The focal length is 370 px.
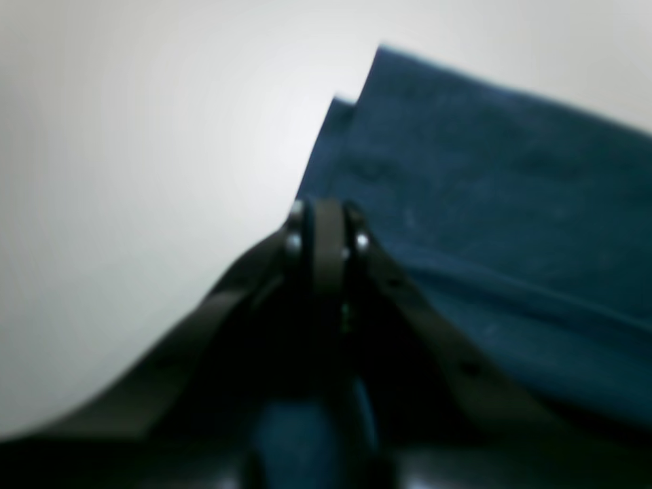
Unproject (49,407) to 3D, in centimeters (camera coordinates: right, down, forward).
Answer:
(-9.9, 5.8, 12.8)

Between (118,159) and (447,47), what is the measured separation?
171 mm

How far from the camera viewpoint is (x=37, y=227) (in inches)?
5.98

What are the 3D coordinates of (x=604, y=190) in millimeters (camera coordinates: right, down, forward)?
(128, -25, 172)

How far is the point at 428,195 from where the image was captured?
166 millimetres

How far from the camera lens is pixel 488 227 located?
0.544 feet

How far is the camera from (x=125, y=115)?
172 mm

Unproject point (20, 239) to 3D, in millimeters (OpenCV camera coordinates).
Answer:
(-128, -2, 150)

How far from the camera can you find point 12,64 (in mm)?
177

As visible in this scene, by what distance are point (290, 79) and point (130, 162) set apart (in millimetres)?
86

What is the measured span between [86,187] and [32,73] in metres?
0.07

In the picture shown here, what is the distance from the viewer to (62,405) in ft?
0.42

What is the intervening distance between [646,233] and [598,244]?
0.076 feet

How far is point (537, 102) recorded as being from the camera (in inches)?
7.24

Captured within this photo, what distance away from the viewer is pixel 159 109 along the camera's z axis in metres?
0.17

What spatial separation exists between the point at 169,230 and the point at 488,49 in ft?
0.60

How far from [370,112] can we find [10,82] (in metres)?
0.18

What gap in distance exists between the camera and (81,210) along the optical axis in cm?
15.5
